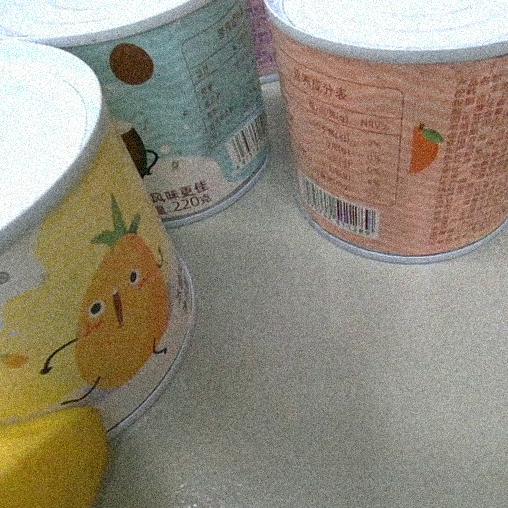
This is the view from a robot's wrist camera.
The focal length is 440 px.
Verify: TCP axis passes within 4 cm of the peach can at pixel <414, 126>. no
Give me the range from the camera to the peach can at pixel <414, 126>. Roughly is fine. about 9 cm
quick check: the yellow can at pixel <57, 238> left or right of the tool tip left
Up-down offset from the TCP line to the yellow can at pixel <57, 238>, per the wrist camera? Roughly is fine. up: 5 cm
